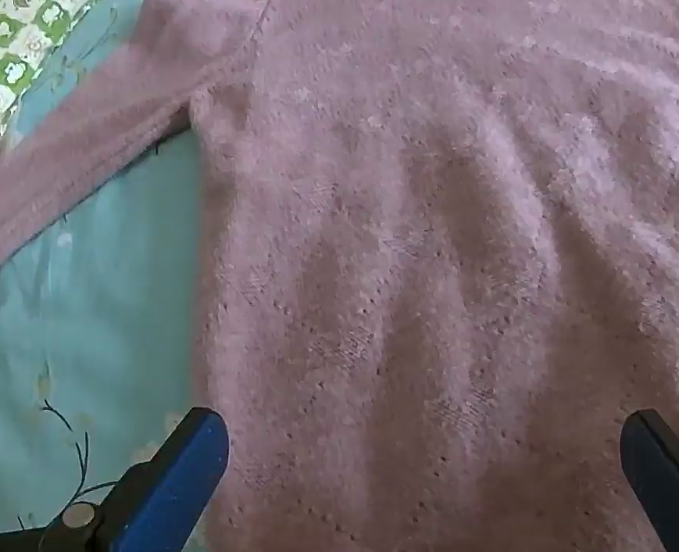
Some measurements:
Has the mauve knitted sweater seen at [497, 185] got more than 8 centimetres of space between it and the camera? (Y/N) Y.
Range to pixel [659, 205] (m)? I'd say 0.172 metres.
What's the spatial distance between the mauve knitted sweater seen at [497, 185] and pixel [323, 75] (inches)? That's roughly 5.3 inches.
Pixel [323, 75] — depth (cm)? It's roughly 27.1 centimetres from the lens.
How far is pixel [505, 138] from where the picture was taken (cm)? Close to 20.8 centimetres.
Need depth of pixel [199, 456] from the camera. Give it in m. Depth: 0.095 metres.
